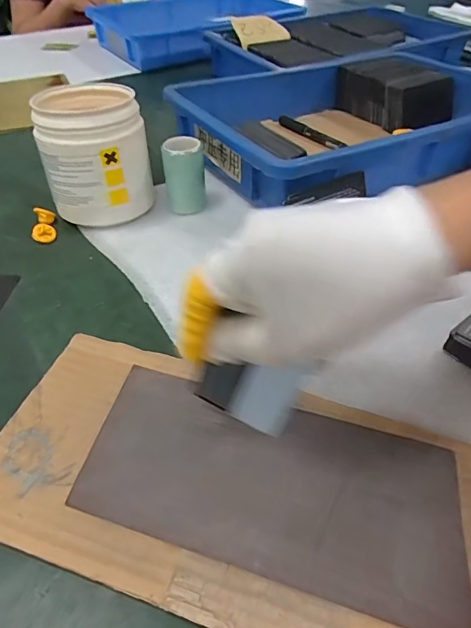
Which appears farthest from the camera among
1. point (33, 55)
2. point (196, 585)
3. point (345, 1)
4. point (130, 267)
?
point (345, 1)

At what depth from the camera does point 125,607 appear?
19.5cm

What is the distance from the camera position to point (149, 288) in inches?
13.26

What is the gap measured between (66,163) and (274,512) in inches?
12.60

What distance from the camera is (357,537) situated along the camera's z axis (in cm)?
21.2

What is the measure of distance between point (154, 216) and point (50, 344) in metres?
0.177

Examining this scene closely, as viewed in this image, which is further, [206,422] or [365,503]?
[206,422]

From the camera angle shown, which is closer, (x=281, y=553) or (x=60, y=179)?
(x=281, y=553)

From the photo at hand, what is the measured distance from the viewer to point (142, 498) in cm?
22.6

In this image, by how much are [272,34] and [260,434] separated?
695mm

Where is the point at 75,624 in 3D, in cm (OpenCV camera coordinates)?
(-7.2, 13.9, 19.1)

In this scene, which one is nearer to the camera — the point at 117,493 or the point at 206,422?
the point at 117,493

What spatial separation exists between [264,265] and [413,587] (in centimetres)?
15.9

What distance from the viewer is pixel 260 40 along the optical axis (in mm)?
711

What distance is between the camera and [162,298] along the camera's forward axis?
331 millimetres

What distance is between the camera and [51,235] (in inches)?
16.08

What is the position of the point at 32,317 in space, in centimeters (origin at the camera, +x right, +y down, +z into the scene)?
(-15.6, 0.3, 33.3)

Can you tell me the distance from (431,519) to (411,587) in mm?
36

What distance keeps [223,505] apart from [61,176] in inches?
12.15

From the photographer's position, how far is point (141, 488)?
0.230 meters

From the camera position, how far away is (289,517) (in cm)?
22.1

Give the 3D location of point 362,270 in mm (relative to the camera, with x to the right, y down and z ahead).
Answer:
(49, -17, 173)

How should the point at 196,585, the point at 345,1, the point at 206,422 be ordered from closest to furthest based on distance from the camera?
the point at 196,585
the point at 206,422
the point at 345,1
